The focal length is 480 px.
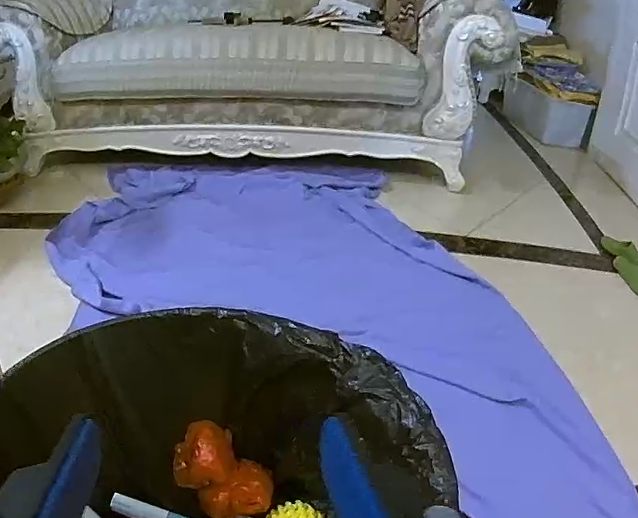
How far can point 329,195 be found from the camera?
4.946 ft

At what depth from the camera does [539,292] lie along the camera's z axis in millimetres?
1266

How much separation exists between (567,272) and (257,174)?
1054mm

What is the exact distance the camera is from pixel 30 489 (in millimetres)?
70

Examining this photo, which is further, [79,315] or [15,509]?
[79,315]

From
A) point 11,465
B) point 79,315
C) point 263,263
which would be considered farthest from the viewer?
point 263,263

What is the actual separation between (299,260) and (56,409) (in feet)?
3.277

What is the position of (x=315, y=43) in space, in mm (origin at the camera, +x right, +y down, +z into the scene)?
(18, -683, 1416)

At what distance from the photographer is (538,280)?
4.302 feet

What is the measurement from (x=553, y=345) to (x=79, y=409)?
3.695 feet

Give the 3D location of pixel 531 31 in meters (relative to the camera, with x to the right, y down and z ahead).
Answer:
(1.236, -1.254, 2.263)

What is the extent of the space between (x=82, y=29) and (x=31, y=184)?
651 millimetres

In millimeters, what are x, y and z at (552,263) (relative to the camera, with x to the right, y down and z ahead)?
(748, -3, 1397)

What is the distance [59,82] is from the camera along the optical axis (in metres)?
1.389

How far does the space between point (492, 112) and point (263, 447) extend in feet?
8.622

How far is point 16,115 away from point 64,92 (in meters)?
0.234

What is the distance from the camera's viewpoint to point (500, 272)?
131.7 cm

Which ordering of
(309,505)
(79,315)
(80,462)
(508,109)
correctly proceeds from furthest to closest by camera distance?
(508,109), (79,315), (309,505), (80,462)

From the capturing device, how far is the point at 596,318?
120.6 cm

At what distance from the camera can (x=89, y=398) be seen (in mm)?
270

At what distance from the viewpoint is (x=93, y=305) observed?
104.2cm

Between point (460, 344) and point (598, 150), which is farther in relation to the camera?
point (598, 150)

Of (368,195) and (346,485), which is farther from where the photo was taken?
(368,195)
